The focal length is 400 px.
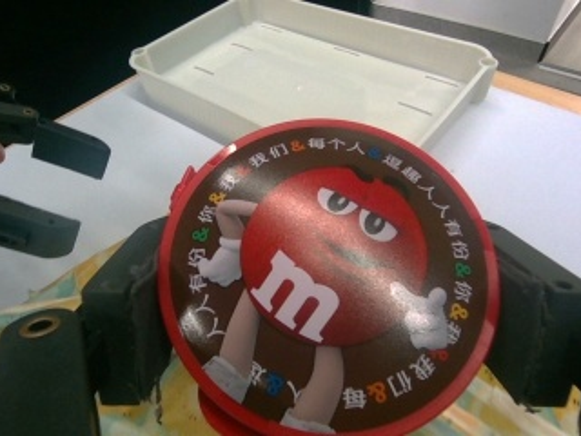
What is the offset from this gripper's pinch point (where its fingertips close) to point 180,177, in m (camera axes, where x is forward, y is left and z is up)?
(0.233, 0.103, 0.042)

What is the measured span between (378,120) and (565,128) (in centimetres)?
16.0

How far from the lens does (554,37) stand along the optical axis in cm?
149.7

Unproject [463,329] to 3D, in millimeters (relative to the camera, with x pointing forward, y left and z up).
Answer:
(73, -32, -21)

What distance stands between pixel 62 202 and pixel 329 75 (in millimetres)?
290

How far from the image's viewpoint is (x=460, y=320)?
2.89 inches

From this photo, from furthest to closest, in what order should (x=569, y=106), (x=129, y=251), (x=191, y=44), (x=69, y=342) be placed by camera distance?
(x=191, y=44) → (x=569, y=106) → (x=129, y=251) → (x=69, y=342)

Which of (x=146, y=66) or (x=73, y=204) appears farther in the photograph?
(x=146, y=66)

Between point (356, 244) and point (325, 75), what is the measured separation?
38.0cm

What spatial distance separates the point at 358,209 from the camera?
0.083 metres

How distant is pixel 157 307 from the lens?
77 mm

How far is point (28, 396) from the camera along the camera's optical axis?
0.049m

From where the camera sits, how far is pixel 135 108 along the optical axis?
419 millimetres

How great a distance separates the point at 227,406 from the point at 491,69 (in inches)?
14.70

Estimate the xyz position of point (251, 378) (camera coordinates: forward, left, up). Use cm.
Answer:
(7.0, 0.7, -2.9)

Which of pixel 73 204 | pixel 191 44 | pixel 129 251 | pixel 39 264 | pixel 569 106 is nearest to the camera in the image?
pixel 129 251

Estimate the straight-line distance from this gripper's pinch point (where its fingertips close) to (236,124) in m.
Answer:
0.253

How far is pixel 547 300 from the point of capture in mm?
68

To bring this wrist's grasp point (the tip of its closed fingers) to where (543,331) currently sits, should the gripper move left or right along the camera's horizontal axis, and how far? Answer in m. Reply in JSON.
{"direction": "right", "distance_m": 0.037}

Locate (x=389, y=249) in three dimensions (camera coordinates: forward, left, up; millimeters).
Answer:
(79, -20, -6)

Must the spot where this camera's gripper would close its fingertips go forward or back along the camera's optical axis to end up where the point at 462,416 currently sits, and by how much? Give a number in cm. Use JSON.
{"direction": "forward", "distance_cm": 8.4}

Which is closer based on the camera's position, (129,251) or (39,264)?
(129,251)

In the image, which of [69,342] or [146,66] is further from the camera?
[146,66]

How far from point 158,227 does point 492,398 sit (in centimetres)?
19.0

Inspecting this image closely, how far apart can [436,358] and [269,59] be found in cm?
43.9

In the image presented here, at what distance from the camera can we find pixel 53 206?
0.336m

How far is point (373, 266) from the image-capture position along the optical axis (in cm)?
7.7
